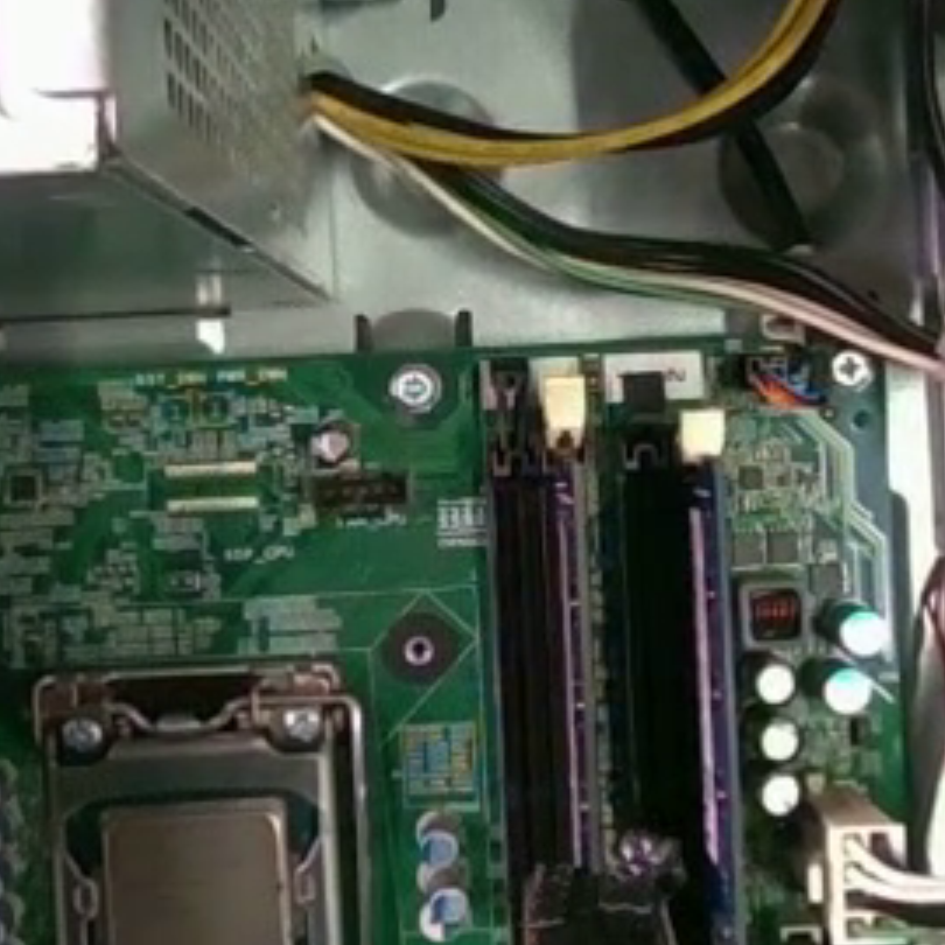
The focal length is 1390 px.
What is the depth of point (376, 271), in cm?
24.1
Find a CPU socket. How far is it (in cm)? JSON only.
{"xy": [201, 803], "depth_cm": 22.5}
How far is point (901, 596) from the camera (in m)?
0.243
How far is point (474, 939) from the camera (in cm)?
23.1
